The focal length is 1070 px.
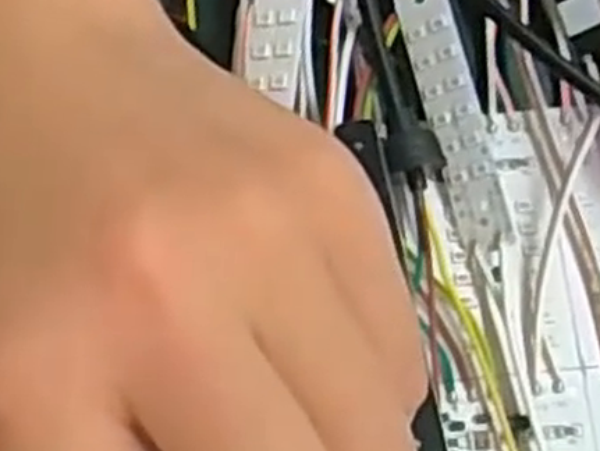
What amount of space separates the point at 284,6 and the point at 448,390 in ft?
0.272

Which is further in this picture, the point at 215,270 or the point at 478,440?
the point at 478,440

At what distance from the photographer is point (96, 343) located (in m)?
0.142

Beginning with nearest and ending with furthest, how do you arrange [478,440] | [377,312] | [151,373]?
[151,373]
[377,312]
[478,440]

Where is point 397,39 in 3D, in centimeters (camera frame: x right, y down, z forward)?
(2.1, -4.0, 23.1)

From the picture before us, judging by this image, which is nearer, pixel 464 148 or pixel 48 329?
pixel 48 329

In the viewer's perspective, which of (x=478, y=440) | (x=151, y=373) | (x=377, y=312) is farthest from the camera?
(x=478, y=440)

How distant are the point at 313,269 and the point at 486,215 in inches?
2.82

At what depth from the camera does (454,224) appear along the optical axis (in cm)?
22.6

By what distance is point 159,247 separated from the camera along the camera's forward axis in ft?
0.476

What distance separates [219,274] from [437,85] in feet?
0.309

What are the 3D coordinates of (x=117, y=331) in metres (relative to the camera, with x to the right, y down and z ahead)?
(-0.024, 0.014, 0.142)

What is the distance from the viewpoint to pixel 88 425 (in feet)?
0.471

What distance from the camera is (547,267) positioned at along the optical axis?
22.0 cm

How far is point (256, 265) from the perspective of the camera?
15.2 centimetres

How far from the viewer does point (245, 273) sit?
0.151 meters

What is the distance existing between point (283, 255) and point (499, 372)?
0.078 meters

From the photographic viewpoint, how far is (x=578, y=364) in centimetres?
21.6

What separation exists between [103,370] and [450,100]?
11.0cm

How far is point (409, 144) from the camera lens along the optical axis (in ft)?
0.706

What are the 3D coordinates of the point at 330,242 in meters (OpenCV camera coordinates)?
(0.005, 0.003, 0.161)
